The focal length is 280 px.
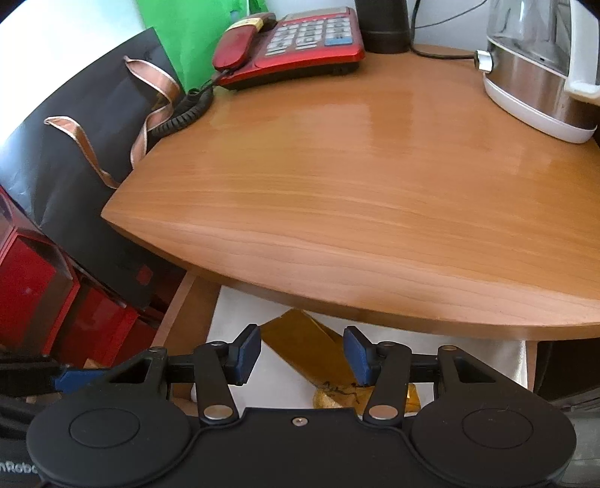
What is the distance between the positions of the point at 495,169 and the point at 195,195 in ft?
0.696

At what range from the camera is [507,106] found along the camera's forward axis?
0.158 m

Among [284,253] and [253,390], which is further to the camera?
[253,390]

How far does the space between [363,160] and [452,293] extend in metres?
0.101

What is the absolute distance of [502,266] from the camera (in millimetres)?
114

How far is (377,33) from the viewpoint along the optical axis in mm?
242

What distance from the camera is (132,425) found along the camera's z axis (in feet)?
0.147

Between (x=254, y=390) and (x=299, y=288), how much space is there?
17.3 centimetres

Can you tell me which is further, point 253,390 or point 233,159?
point 253,390

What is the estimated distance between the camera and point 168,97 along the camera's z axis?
222 mm

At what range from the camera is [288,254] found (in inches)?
5.76

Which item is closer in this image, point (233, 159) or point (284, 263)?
point (284, 263)

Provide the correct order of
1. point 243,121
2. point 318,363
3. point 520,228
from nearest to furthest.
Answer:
point 520,228, point 318,363, point 243,121

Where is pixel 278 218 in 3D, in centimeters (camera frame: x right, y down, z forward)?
(-1.6, -2.8, 15.9)

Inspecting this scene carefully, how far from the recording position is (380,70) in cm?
23.8

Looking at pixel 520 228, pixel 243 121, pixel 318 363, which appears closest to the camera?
pixel 520 228

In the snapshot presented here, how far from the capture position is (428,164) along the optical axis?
156 millimetres

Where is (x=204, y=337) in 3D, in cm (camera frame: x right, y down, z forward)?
(-11.2, 7.8, 28.7)

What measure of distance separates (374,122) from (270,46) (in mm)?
175

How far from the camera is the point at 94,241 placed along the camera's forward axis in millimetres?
246

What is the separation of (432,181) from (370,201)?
0.138ft

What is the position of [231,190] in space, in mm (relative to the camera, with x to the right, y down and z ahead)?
(-51, -52, 181)

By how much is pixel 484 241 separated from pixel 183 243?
7.12 inches
